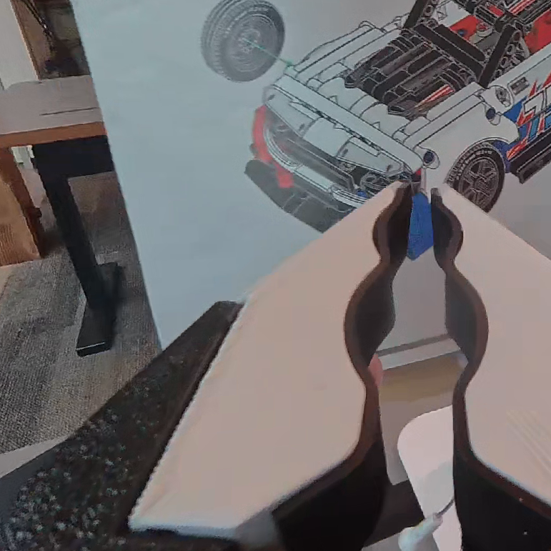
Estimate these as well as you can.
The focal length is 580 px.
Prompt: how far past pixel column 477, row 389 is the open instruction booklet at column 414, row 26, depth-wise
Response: 126 mm more distance.

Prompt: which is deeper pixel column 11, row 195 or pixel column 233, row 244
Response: Looks like pixel column 11, row 195.

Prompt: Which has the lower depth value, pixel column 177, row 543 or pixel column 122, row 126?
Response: pixel column 177, row 543

